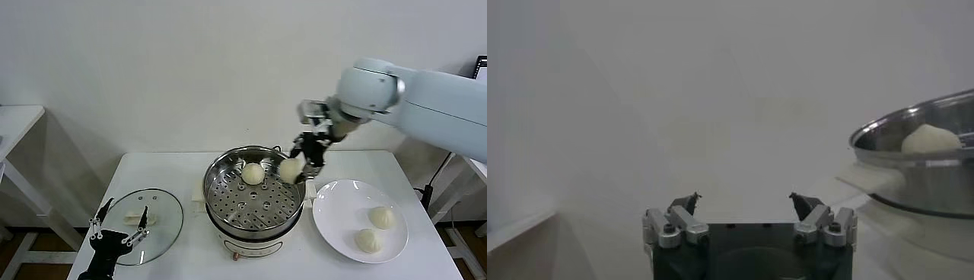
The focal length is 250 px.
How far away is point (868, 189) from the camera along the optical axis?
29.2cm

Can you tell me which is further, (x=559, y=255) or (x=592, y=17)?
(x=559, y=255)

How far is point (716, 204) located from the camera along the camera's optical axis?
66.3 cm

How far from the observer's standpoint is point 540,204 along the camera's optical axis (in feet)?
2.052

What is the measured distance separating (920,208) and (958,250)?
5.6 centimetres

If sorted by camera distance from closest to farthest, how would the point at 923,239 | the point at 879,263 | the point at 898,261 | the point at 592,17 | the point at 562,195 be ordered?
the point at 923,239
the point at 898,261
the point at 879,263
the point at 592,17
the point at 562,195

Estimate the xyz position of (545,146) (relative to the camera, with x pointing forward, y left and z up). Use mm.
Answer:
(609, 458, -13)

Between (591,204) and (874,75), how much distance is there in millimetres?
807

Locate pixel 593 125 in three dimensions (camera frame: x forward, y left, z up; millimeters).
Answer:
(611, 338, 37)

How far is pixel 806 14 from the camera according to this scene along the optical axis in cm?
61.7

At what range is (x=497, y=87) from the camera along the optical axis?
0.584 metres

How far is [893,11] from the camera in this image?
0.632m

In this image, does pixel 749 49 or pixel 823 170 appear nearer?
pixel 749 49

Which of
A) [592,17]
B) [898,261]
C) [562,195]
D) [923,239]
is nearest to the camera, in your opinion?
[923,239]

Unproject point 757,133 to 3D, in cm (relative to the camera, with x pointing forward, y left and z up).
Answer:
(64.7, -6.7, 1.9)

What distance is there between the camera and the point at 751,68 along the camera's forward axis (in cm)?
62.5

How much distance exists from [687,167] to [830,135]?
1.270 feet

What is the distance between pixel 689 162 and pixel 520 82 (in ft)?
1.448

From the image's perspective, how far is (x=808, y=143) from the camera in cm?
66.1

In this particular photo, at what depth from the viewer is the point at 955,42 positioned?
2.149 ft

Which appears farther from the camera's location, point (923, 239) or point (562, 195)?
point (562, 195)

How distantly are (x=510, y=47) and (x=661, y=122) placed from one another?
0.381 meters

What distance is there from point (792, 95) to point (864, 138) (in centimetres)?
25.5
